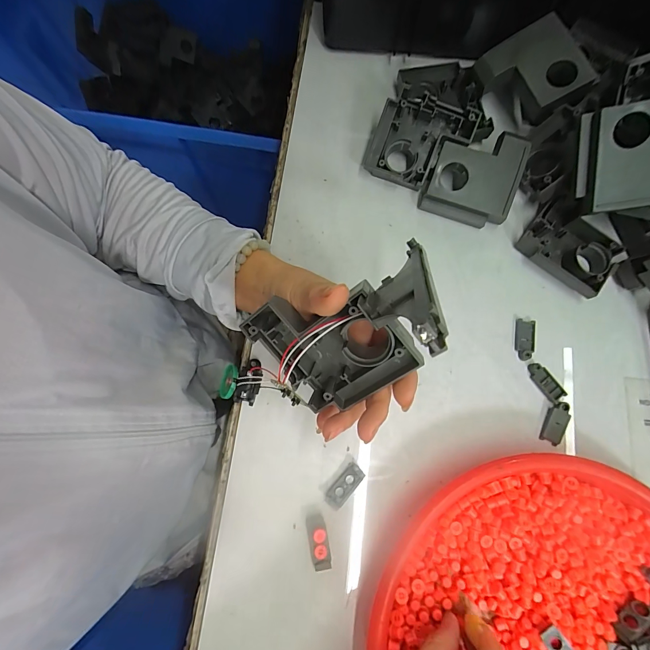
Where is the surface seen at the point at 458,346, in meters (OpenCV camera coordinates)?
(0.114, 0.018, 0.291)

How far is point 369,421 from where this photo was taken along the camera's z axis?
0.191m

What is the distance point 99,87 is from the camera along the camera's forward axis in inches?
30.26

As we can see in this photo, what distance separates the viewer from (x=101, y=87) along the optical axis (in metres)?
0.771

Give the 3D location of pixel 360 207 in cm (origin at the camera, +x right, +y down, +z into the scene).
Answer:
(3.4, -11.2, 32.3)

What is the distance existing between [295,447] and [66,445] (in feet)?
0.495

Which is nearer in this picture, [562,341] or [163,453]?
[163,453]

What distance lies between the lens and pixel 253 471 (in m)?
0.265

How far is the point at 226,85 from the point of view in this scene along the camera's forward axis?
77.5 centimetres

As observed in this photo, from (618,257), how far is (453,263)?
147 mm

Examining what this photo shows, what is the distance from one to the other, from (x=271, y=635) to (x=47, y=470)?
0.663 ft

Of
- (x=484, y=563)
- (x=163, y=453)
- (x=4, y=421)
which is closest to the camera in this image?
(x=4, y=421)

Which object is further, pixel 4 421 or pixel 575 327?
pixel 575 327

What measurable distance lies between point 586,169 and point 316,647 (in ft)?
1.377

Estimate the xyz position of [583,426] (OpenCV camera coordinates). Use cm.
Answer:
(21.3, 8.4, 28.1)

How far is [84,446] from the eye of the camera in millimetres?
176

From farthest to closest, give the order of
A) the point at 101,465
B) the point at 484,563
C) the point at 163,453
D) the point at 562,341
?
the point at 562,341 > the point at 484,563 > the point at 163,453 > the point at 101,465

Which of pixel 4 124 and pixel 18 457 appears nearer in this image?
pixel 18 457

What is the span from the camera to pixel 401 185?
32.5 centimetres

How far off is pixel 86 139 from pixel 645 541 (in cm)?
51.8

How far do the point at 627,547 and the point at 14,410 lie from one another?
1.264 feet

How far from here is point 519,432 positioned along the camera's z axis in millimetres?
278

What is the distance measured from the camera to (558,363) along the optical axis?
0.288m
